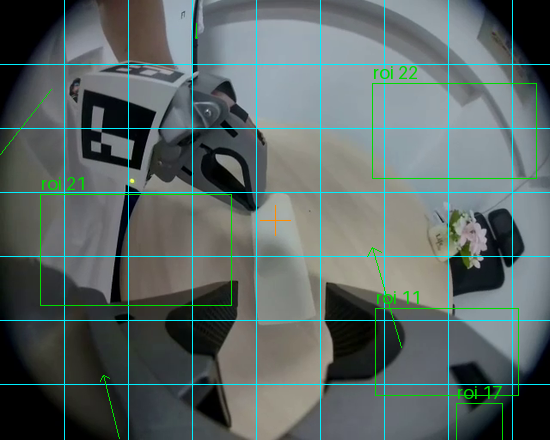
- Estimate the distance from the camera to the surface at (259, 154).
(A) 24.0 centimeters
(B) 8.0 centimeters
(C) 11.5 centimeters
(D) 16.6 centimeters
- (C)
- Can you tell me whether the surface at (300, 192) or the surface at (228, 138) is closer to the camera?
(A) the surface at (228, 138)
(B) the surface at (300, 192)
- (A)
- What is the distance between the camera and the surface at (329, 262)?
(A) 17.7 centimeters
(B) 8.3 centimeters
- (A)
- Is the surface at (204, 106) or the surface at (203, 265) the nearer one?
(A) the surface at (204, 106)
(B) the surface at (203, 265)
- (A)
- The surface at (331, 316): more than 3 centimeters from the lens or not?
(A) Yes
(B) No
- (A)
